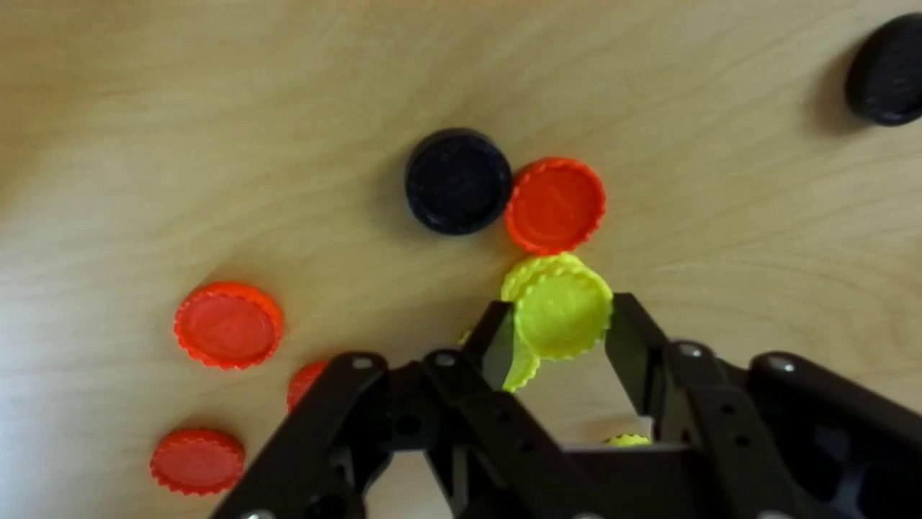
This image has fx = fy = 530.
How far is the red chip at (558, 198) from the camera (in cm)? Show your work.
Physical span ≈ 3.4 cm
Endpoints: (540, 256), (571, 159)
Span in the image = sqrt((571 - 540)^2 + (256 - 159)^2) = 102 px
Distance = focal length * physical span / span in the image = 530 * 3.4 / 102 = 17.7 cm
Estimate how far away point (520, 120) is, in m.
0.155
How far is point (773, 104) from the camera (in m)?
0.165
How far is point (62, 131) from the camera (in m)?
0.137
